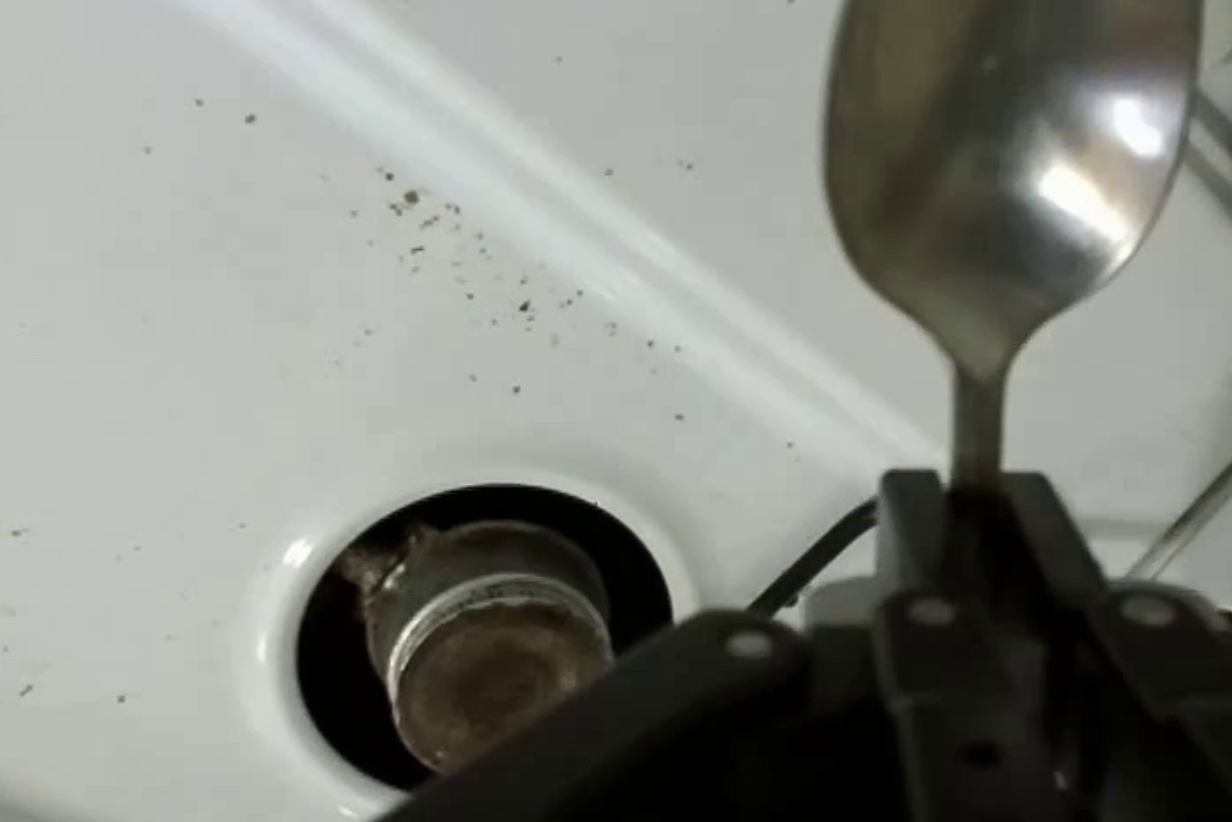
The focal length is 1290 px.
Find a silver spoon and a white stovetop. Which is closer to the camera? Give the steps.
Silver spoon: at (1017, 46), depth ≈ 14.9 cm
White stovetop: at (183, 14), depth ≈ 27.1 cm
Depths: 14.9 < 27.1
Answer: silver spoon
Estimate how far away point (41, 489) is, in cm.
30.5
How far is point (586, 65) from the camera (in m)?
0.273
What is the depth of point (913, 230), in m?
0.158
